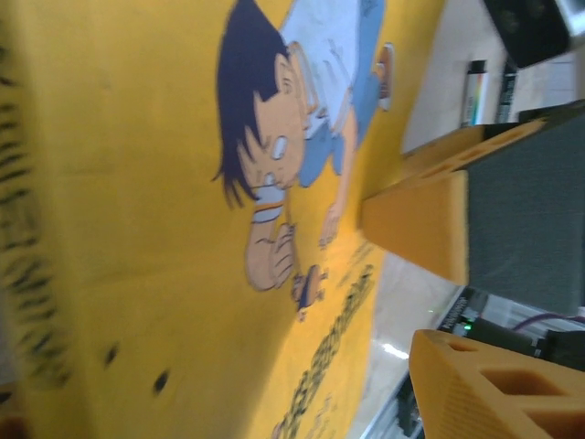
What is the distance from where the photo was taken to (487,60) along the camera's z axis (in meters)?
0.244

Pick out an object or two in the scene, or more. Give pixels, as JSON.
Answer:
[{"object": "book", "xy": [183, 229]}]

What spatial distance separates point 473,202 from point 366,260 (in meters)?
0.066

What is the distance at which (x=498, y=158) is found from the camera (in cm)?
9.9

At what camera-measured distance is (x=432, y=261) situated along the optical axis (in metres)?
0.110

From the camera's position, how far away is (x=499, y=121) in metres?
0.290

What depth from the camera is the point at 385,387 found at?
26.3 centimetres

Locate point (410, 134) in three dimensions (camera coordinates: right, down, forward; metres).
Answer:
(0.065, -0.044, 0.188)

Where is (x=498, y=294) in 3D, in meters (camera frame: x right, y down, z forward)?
(0.063, 0.023, 0.106)

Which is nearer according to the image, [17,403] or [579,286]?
[17,403]

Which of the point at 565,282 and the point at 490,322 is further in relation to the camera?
the point at 490,322

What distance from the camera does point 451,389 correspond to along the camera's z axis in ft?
0.229

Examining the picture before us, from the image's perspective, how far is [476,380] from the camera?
0.066 metres

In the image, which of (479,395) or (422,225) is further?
(422,225)

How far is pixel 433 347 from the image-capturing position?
78 mm

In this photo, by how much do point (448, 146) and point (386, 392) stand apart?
0.198 metres

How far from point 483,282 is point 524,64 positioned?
0.108m

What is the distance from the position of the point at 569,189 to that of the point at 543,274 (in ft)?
0.083
